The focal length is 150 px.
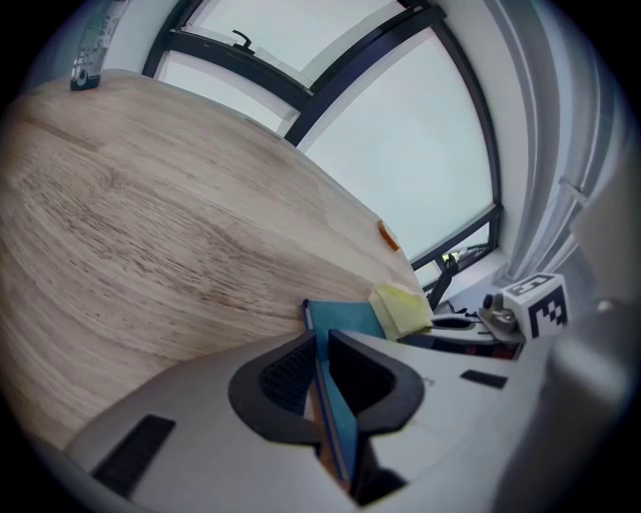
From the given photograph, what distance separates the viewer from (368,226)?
41.5cm

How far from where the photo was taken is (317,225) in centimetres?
21.4

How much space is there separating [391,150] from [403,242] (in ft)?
2.81

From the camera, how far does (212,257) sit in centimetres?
9.1

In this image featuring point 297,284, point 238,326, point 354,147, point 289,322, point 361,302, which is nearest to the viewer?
point 238,326

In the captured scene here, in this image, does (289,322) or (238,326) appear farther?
(289,322)

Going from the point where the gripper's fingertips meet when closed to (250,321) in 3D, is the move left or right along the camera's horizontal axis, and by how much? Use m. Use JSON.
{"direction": "left", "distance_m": 0.051}

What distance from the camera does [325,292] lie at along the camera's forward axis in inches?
5.82

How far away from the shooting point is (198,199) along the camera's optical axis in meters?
0.10

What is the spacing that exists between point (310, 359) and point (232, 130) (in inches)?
14.65

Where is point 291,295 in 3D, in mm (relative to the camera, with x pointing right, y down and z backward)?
(-22, 31, -120)

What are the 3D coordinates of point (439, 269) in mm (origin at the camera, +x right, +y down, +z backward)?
(1437, 149, -1537)

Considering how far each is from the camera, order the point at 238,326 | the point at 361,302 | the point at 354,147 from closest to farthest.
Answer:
the point at 238,326 < the point at 361,302 < the point at 354,147

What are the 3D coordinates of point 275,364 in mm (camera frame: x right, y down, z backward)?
(-21, 52, -62)

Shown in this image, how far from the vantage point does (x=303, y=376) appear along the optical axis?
83mm

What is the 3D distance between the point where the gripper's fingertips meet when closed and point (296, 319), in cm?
2.6

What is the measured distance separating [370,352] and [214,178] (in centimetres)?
19.8

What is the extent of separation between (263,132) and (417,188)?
1049 mm

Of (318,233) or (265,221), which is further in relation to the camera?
(318,233)

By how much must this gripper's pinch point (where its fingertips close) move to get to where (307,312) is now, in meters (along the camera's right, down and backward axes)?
(-0.017, -0.010, -0.003)

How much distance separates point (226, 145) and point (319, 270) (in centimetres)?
22.7

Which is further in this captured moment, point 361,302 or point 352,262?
point 352,262

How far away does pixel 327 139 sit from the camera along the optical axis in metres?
0.69

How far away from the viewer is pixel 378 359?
64mm

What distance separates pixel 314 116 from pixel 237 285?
2.578ft

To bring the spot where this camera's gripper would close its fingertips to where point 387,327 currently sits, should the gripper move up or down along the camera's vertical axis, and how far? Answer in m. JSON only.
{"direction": "down", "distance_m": 0.026}

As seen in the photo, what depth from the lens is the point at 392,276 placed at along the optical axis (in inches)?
12.69
